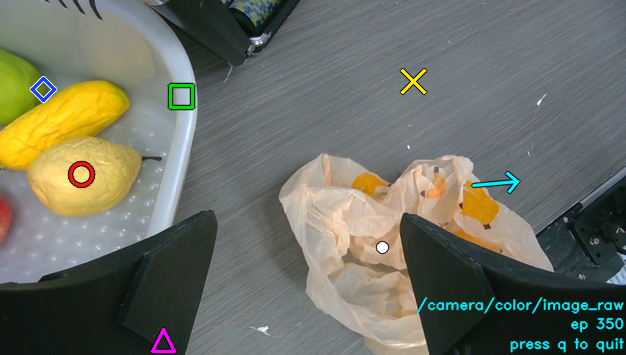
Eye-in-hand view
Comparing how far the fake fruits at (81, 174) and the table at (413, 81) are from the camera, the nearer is the fake fruits.
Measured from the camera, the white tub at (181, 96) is 22cm away.
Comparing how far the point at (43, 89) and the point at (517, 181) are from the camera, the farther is the point at (517, 181).
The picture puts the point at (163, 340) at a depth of 10cm.
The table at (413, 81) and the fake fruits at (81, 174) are 39cm apart.
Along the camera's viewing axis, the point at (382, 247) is 30cm out.
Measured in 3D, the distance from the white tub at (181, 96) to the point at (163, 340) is 17cm.
